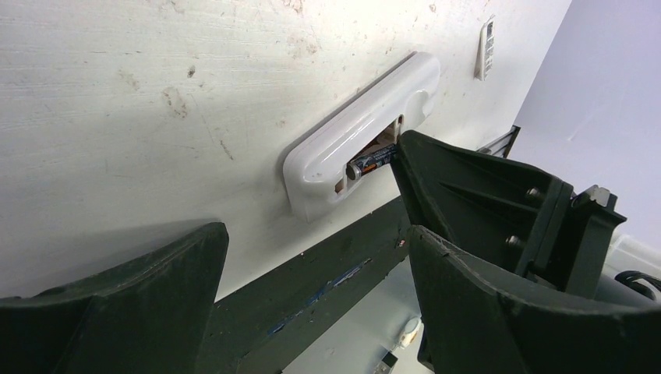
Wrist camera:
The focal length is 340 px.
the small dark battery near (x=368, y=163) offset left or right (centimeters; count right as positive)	2.7
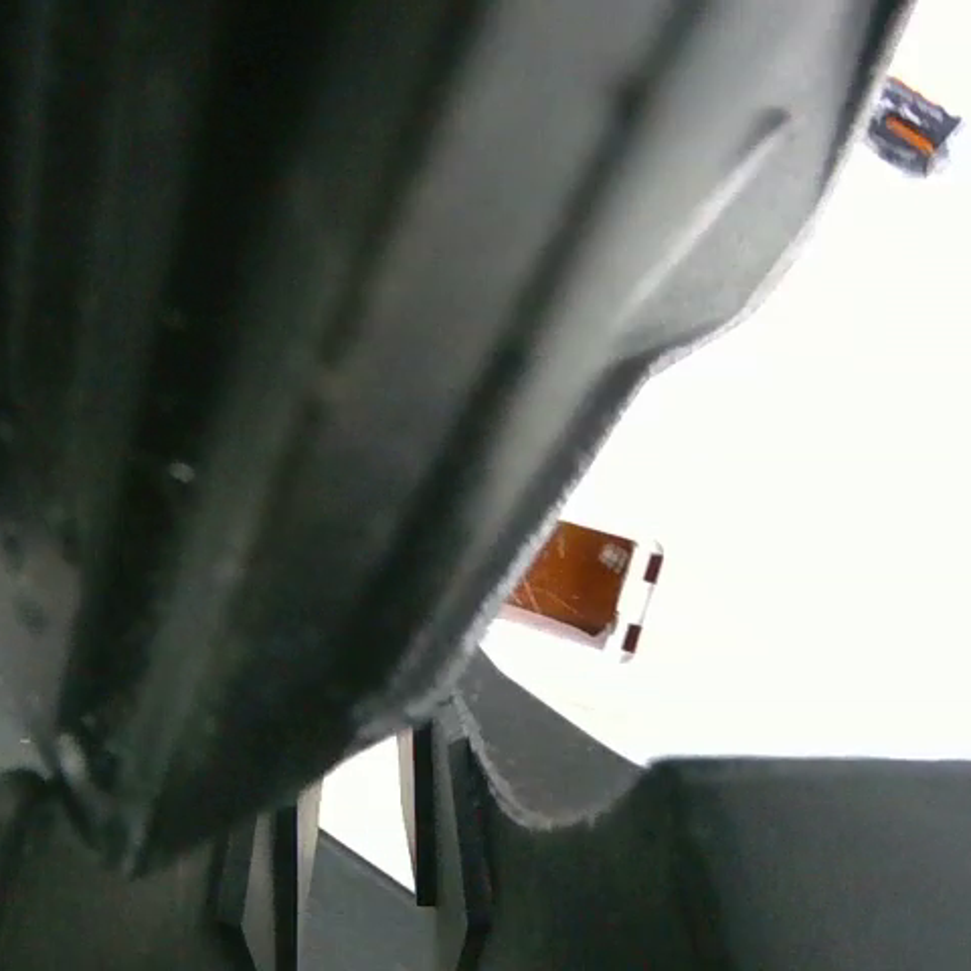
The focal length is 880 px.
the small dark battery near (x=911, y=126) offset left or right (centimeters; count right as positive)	9.7
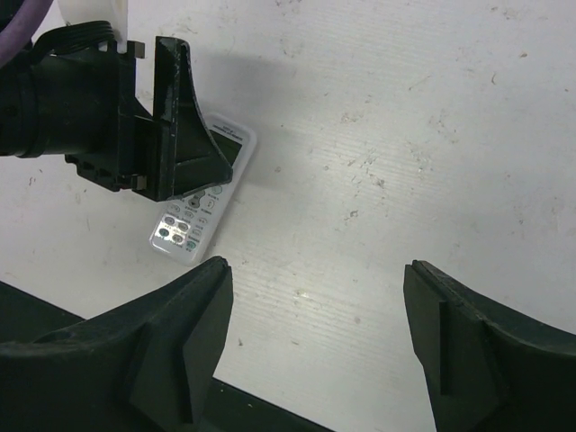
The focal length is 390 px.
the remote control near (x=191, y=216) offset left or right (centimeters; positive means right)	-11.5
